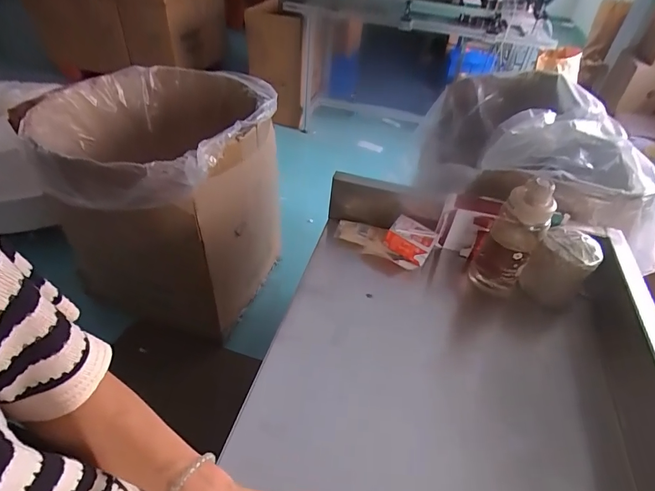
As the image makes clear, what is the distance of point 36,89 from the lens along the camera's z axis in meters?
1.847

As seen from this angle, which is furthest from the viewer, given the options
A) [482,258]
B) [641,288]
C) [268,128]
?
[268,128]

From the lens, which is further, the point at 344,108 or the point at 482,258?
the point at 344,108

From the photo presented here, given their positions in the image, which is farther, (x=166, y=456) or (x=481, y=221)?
(x=481, y=221)

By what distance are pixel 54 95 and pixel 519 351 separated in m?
1.540

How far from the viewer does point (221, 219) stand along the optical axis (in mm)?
1391

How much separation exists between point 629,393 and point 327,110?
2.054 meters

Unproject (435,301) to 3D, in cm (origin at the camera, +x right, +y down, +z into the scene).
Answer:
(19.1, 9.9, 70.5)

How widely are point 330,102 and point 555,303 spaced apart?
184.9cm

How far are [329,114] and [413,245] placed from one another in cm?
174.0

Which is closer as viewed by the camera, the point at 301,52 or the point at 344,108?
the point at 301,52

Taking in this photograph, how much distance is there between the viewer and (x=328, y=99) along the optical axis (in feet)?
7.326

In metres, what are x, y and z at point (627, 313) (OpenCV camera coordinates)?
(0.425, 0.097, 0.562)

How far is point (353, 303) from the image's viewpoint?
26.19 inches

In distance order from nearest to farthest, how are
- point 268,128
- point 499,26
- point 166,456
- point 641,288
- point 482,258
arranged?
1. point 166,456
2. point 641,288
3. point 482,258
4. point 268,128
5. point 499,26

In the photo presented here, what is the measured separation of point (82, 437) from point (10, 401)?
6.2cm

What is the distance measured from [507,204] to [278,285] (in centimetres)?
139.0

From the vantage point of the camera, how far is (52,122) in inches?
48.78

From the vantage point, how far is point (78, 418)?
0.340 meters

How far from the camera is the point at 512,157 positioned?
81.9 centimetres

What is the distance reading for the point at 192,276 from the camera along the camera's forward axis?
1287mm

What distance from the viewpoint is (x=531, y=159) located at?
0.797 metres

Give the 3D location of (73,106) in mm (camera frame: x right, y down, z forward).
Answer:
(-858, -468, 1343)
